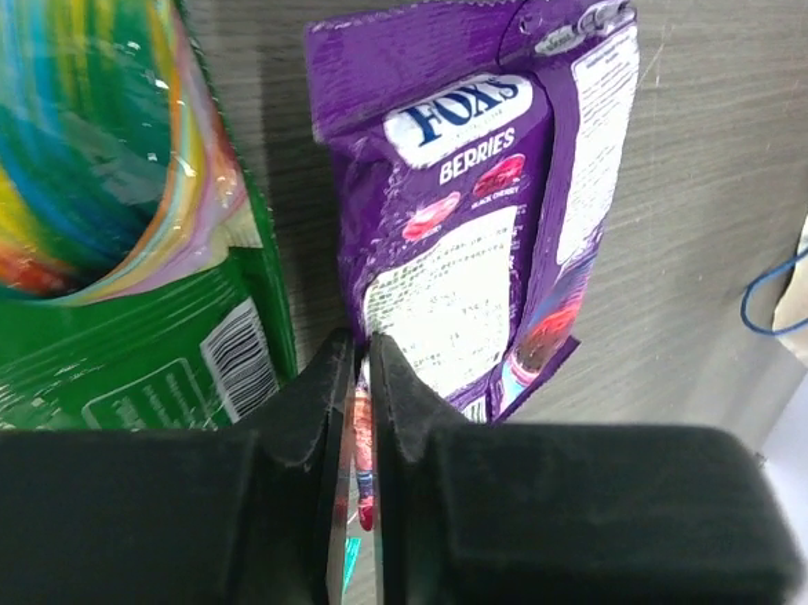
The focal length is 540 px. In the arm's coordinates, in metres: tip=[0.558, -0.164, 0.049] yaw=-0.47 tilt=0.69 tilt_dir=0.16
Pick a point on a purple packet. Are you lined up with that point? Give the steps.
Purple packet: at (469, 119)
Spot straight below the gripper: (318, 302)
Gap right in the image ≈ 0.018 m
Gap up in the image ≈ 0.060 m
Image right, in the arm's axes = (cos(yaw), sin(yaw)) = (cos(-0.47), sin(-0.47)) = (0.892, -0.453)
Image up, in the arm's axes = (-sin(yaw), cos(yaw)) = (0.453, 0.892)
Move = gap right × image right + gap up × image up = 0.018 × (0.892, -0.453) + 0.060 × (0.453, 0.892) = (0.043, 0.045) m
Target = tip + move = (0.558, -0.164) + (0.043, 0.045) = (0.601, -0.119) m
Distance to move = √(0.043² + 0.045²) = 0.062 m
Lined up (within 0.02 m)? 0.062 ≥ 0.02, so no
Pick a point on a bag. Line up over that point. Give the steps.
Bag: at (105, 288)
Spot straight below the gripper: (318, 302)
Gap right in the image ≈ -0.059 m
Gap up in the image ≈ 0.035 m
Image right, in the arm's axes = (cos(yaw), sin(yaw)) = (cos(-0.47), sin(-0.47)) = (0.892, -0.453)
Image up, in the arm's axes = (-sin(yaw), cos(yaw)) = (0.453, 0.892)
Move = gap right × image right + gap up × image up = -0.059 × (0.892, -0.453) + 0.035 × (0.453, 0.892) = (-0.037, 0.058) m
Target = tip + move = (0.558, -0.164) + (-0.037, 0.058) = (0.521, -0.106) m
Distance to move = √((-0.037)² + 0.058²) = 0.069 m
Already lined up (within 0.02 m)? 0.069 ≥ 0.02, so no
